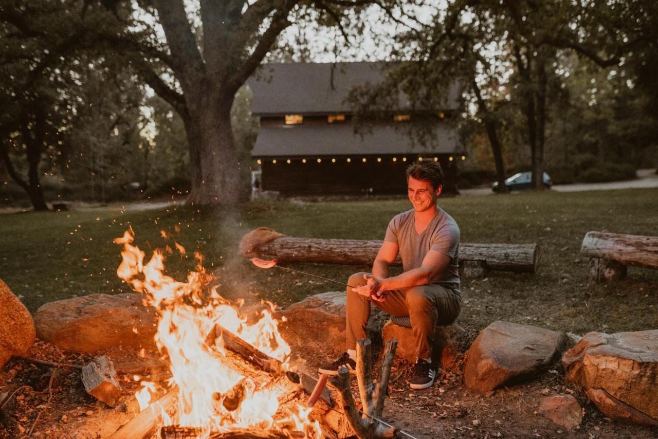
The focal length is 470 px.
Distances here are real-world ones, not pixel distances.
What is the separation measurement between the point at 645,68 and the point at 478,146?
25.2 meters

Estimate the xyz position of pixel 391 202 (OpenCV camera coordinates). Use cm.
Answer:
(295, -81, 2217)

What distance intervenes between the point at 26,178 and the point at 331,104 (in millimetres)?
24787

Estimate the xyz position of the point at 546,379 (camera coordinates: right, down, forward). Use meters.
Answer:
(1.72, 1.27, 3.75)

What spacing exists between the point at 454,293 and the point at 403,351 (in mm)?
745

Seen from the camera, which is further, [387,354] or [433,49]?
[433,49]

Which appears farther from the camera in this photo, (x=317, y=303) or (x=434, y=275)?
(x=317, y=303)

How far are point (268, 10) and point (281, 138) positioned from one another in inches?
600

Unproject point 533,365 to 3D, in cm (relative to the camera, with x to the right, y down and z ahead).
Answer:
(161, 115, 373)

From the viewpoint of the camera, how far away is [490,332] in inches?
162

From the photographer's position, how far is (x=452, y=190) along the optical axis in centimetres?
2870

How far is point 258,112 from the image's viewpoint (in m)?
29.2

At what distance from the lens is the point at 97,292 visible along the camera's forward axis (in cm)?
709

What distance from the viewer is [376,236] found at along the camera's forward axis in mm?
10953

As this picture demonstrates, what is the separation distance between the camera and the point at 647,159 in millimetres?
49969

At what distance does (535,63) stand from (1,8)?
25.9 metres

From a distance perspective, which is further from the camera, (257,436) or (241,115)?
(241,115)

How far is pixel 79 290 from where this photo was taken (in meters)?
7.30

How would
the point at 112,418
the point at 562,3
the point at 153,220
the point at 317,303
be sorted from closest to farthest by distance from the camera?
the point at 112,418
the point at 317,303
the point at 562,3
the point at 153,220

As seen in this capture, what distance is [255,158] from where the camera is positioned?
27.5 m

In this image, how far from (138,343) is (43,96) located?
2390cm

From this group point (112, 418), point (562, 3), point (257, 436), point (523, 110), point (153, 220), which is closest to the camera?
point (257, 436)

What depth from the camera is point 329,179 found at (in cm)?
2878
